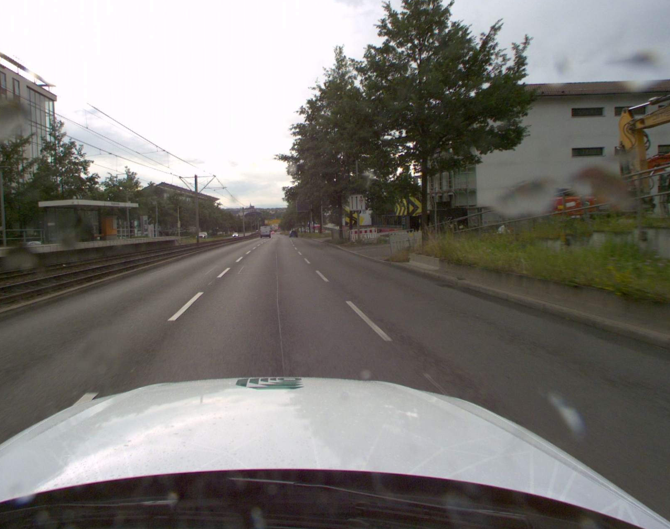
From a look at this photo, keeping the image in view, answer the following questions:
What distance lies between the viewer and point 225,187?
3977 centimetres

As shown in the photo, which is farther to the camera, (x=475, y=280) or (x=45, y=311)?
(x=475, y=280)

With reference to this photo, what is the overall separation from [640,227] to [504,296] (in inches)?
112

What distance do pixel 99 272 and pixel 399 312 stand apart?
45.6 feet

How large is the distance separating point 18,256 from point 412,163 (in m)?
20.2

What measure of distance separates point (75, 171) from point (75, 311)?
44802 mm

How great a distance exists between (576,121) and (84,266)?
38.8 m

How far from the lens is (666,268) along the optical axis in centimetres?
702

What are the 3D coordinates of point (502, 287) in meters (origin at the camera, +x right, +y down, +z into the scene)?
(3.50, 0.46, 9.62)

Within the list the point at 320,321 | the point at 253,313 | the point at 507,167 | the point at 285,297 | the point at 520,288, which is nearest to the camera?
the point at 320,321

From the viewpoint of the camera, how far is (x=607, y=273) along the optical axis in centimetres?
725

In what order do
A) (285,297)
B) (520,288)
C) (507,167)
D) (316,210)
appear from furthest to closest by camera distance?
1. (316,210)
2. (507,167)
3. (520,288)
4. (285,297)

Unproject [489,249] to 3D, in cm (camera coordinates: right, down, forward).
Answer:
(419, -48, 1229)

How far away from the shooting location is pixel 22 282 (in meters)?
12.5

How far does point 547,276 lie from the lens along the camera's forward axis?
8808 mm

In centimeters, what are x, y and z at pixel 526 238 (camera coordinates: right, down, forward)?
(532, -80, 1266)

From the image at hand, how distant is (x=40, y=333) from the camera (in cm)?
535

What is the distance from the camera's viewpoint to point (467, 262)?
11850mm

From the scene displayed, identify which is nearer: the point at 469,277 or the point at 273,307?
the point at 273,307

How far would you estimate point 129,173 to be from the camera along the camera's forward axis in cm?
5751

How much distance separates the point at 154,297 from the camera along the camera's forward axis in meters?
8.55

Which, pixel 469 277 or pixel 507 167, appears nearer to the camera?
pixel 469 277

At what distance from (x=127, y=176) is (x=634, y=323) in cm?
6898
